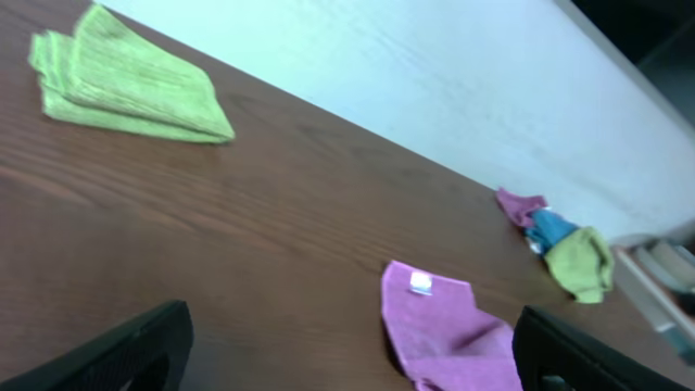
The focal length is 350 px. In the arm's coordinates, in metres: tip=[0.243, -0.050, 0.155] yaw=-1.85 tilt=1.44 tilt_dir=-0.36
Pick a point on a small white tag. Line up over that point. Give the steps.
Small white tag: pixel (420, 280)
Where the gripper would land: below the picture
Gap right in the picture ≈ 0.184 m
Gap up in the picture ≈ 0.211 m
Picture right, in the arm's axes = (cos(yaw), sin(yaw)) = (cos(-1.85), sin(-1.85)) = (-0.276, -0.961)
Picture up, in the arm's axes = (-sin(yaw), cos(yaw)) = (0.961, -0.276)
Move = gap right * picture right + gap up * picture up = 0.184 * (-0.276, -0.961) + 0.211 * (0.961, -0.276) = (0.152, -0.235) m
Goal = tip + move = (0.243, -0.050) + (0.152, -0.235) = (0.395, -0.285) m
Distance to move = sqrt(0.152^2 + (-0.235)^2) = 0.280 m
Already lined up (within 0.02 m)? 0.280 >= 0.02, so no
